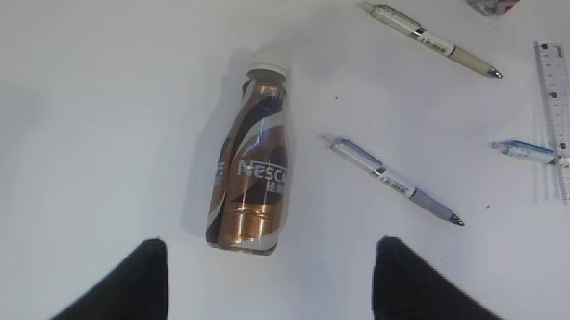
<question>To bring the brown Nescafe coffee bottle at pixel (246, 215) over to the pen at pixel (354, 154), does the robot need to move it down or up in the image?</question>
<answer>up</answer>
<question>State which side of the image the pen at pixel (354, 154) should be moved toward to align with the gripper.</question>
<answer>left</answer>
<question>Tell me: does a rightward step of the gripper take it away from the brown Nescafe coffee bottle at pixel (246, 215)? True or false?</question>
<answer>true</answer>
